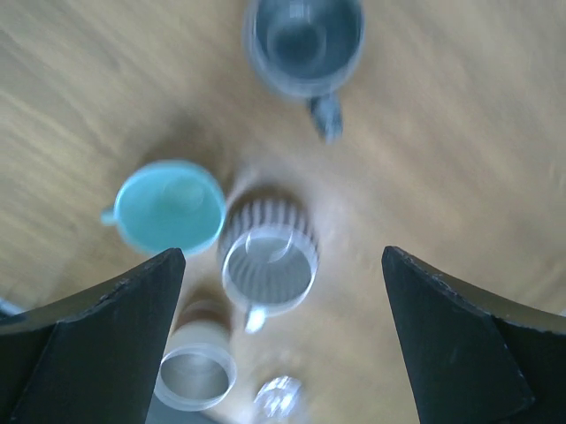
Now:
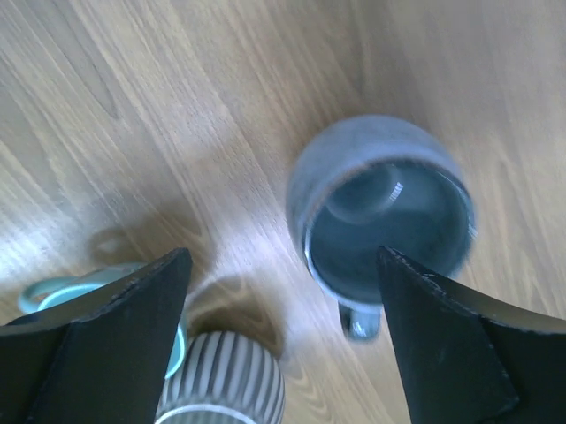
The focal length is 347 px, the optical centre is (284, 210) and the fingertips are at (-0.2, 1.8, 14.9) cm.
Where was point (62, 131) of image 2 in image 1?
[87, 96]
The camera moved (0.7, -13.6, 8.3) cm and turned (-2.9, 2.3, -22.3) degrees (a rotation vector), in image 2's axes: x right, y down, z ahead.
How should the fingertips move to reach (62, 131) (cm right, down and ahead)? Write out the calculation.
In image 1: (87, 96)
Lens distortion: small
Corrected for the turn = (87, 96) rotated by (2.9, -2.3, 22.3) degrees = (128, 1)
Shift in y = 1 − 131 = -130 px
Pixels from centre = 1 − 210 = -209 px
Depth = (focal length × move down − pixels from centre × move ahead) / shift = (347 × (-13.6) − (-209) × 8.3) / (-130) = (-4719.2 − (-1734.7)) / (-130) = -2984.5 / (-130) = 23.0 cm
Right of the camera ≈ -14.9 cm
Down from the camera ≈ -5.3 cm
Offset = (right, down, depth) − fingertips = (-14.9, -5.3, 23.0) − (-0.2, 1.8, 14.9) = (-14.7, -7.1, 8.1) cm
Would the fingertips close on that exact spot? no
